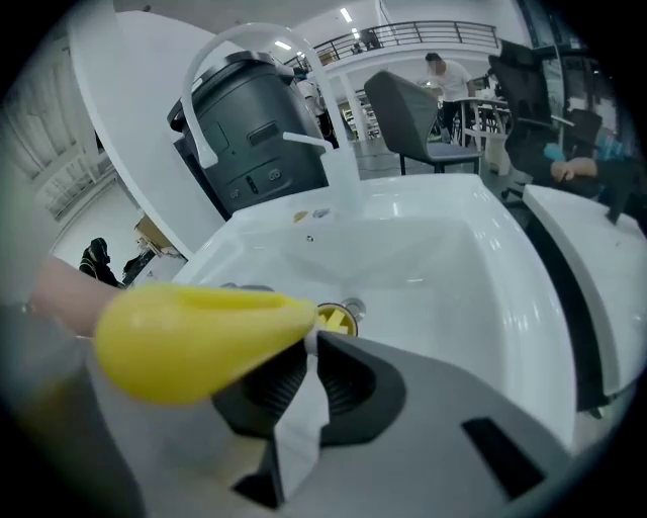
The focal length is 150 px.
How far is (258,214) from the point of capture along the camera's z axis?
1.436 ft

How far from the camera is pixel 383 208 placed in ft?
0.816

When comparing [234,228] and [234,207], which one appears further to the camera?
[234,207]

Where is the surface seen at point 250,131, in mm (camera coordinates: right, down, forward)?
(-241, -470, 441)

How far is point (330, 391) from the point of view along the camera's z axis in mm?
85

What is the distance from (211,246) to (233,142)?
421 millimetres

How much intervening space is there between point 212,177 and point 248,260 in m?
0.513

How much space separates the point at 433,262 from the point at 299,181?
1.812ft

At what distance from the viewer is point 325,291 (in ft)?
1.227

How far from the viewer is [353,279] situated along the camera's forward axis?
0.348 m

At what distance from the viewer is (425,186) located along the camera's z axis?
23.3 cm

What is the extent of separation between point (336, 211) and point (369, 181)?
0.097 meters

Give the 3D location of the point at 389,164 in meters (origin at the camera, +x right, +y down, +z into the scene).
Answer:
(1.112, -1.406, 1.946)

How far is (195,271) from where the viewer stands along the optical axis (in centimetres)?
35.8

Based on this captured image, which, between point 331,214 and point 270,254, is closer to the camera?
point 331,214

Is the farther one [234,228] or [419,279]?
[234,228]

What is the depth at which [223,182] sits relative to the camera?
1.980 ft
